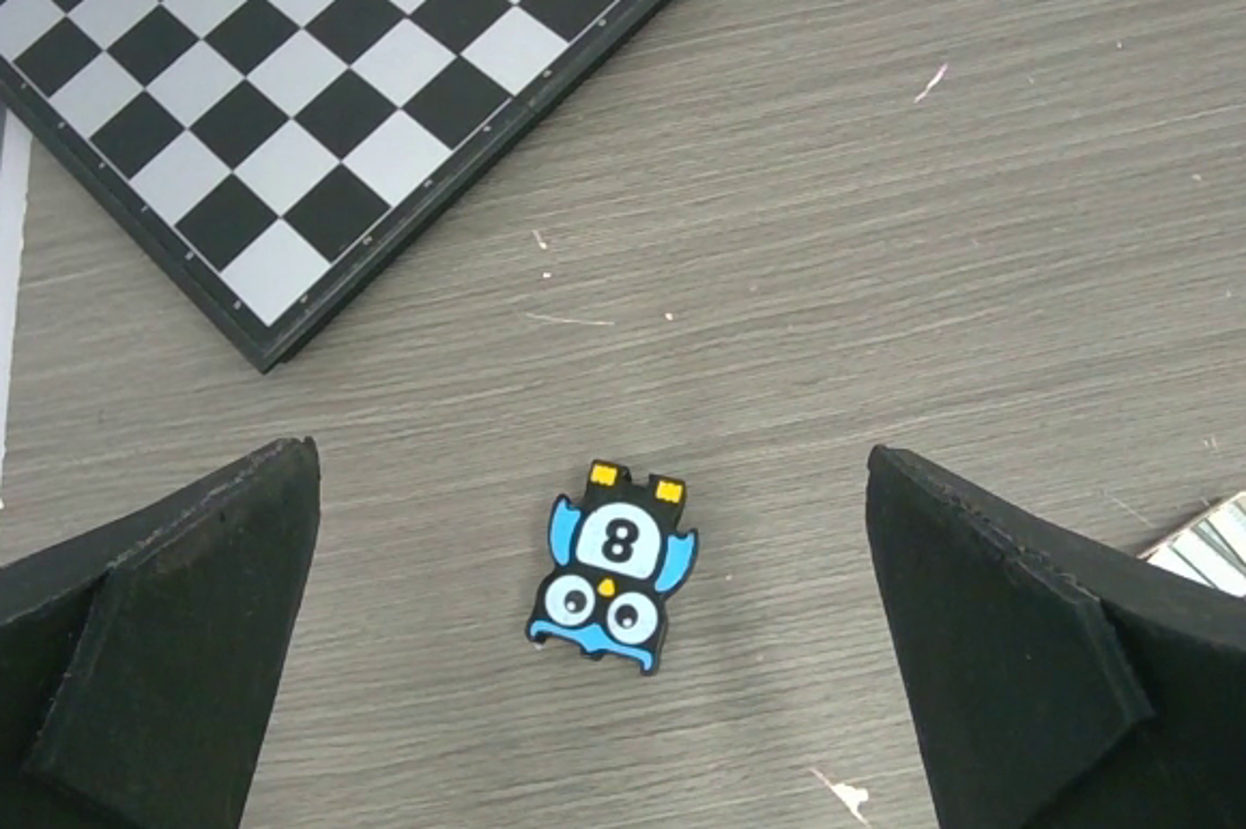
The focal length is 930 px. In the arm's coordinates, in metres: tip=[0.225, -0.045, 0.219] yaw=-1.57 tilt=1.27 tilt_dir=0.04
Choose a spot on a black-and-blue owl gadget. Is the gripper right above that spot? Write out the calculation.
Black-and-blue owl gadget: at (621, 548)
Spot straight below the gripper: (656, 609)
Offset right in the picture ≈ -0.012 m
Offset up in the picture ≈ 0.022 m
Picture right, in the arm's axes = (cos(yaw), sin(yaw)) = (cos(-1.57), sin(-1.57)) = (0.001, -1.000)
Picture up, in the arm's axes = (-sin(yaw), cos(yaw)) = (1.000, 0.001)
Move = offset right × picture right + offset up × picture up = -0.012 × (0.001, -1.000) + 0.022 × (1.000, 0.001) = (0.022, 0.012) m
Target = tip + move = (0.225, -0.045) + (0.022, 0.012) = (0.247, -0.033) m
Distance to move = √(0.022² + 0.012²) = 0.025 m
Lined up (within 0.02 m)? 0.025 ≥ 0.02, so no
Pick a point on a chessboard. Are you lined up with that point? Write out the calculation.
Chessboard: at (280, 16)
Spot straight below the gripper: (656, 609)
Offset right in the picture ≈ -0.171 m
Offset up in the picture ≈ 0.271 m
Picture right, in the arm's axes = (cos(yaw), sin(yaw)) = (cos(-1.57), sin(-1.57)) = (0.001, -1.000)
Picture up, in the arm's axes = (-sin(yaw), cos(yaw)) = (1.000, 0.001)
Move = offset right × picture right + offset up × picture up = -0.171 × (0.001, -1.000) + 0.271 × (1.000, 0.001) = (0.271, 0.171) m
Target = tip + move = (0.225, -0.045) + (0.271, 0.171) = (0.496, 0.126) m
Distance to move = √(0.271² + 0.171²) = 0.320 m
Lined up (within 0.02 m)? 0.320 ≥ 0.02, so no
